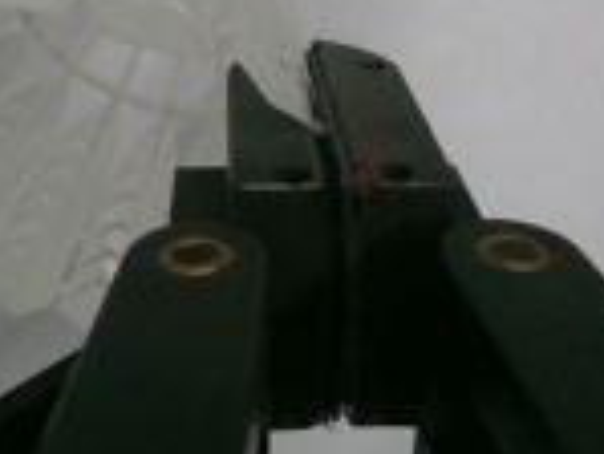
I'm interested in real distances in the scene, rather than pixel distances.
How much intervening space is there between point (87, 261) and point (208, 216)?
54 millimetres

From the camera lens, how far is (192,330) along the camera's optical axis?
6.9 centimetres

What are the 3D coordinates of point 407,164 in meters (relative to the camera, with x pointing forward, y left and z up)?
(0.091, -0.011, 0.007)

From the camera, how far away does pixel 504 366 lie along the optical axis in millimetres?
67

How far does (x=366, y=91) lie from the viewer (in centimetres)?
10.7

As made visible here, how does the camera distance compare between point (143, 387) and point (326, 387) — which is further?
point (326, 387)

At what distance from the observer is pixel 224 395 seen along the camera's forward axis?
6.3 centimetres

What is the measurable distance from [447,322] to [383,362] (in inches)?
0.46

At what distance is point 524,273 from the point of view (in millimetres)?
78

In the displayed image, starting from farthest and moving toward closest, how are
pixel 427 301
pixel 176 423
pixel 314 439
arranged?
pixel 314 439 > pixel 427 301 > pixel 176 423

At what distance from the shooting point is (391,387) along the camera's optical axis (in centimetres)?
9.0

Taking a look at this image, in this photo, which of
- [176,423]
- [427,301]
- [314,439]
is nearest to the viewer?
[176,423]

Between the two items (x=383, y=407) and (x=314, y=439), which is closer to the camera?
(x=383, y=407)

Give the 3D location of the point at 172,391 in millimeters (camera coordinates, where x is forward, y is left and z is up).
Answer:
(63, 9, -12)

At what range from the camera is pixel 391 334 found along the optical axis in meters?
0.089

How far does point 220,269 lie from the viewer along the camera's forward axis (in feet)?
0.253

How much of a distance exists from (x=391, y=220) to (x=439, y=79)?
0.323 ft

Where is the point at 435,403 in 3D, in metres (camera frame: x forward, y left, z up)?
(0.086, -0.013, -0.017)

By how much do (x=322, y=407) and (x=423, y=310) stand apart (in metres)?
0.015

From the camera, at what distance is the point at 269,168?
91mm

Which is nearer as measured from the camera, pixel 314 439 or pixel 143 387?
pixel 143 387

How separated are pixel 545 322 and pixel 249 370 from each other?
0.079 feet
